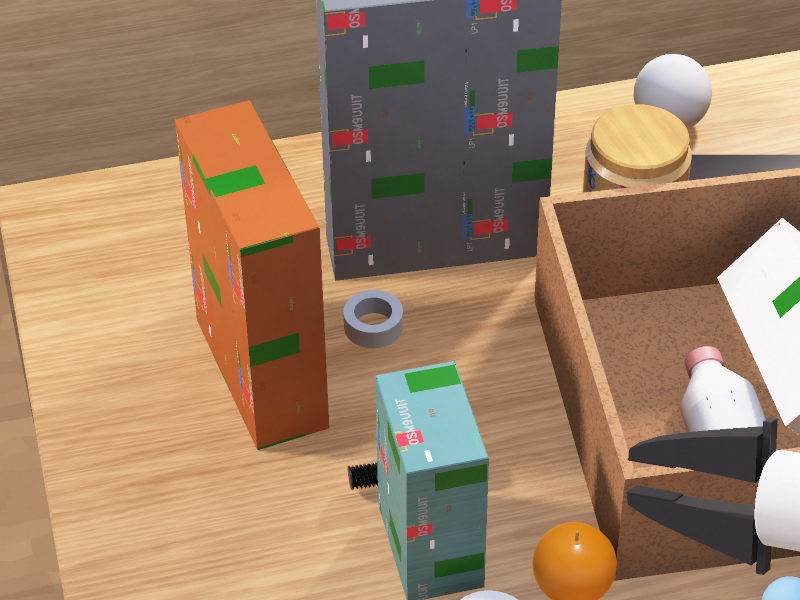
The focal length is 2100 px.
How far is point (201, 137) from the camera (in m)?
1.61
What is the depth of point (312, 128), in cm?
216.9
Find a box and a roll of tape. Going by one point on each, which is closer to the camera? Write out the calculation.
Box: at (255, 272), depth ≈ 154.2 cm
Roll of tape: at (373, 332), depth ≈ 174.5 cm
Depths: 154.2 < 174.5
Answer: box
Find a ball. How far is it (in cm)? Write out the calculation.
Position in the image: (675, 87)
Opposite edges: (641, 70), (709, 102)
Size in the image = √((709 − 641)² + (102 − 70)²) = 75 px
Real size ≈ 6.8 cm
Depth = focal length × real size / size in the image = 2100 × 6.8 / 75 = 190.4 cm
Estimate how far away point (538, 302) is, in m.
1.78
